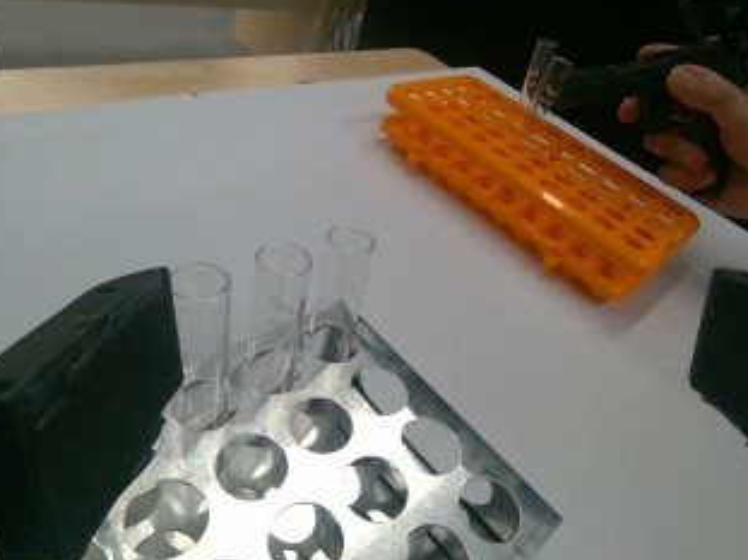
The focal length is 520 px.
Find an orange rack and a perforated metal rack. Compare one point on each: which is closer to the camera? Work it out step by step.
Orange rack: pixel (604, 229), depth ≈ 34.1 cm
Perforated metal rack: pixel (347, 474), depth ≈ 14.2 cm
Compare the depths: 14.2 < 34.1
Closer: perforated metal rack
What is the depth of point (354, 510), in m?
0.135
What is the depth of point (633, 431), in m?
0.286
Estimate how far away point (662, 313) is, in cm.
37.8
